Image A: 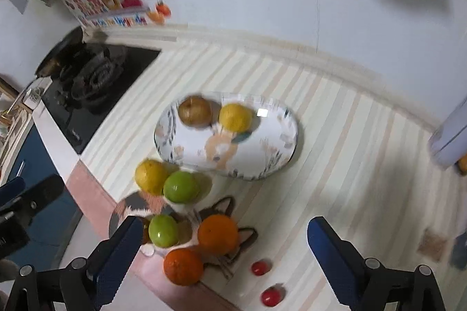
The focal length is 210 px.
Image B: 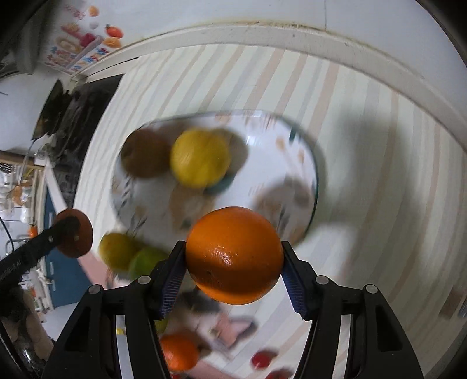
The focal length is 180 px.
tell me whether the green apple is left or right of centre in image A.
Left
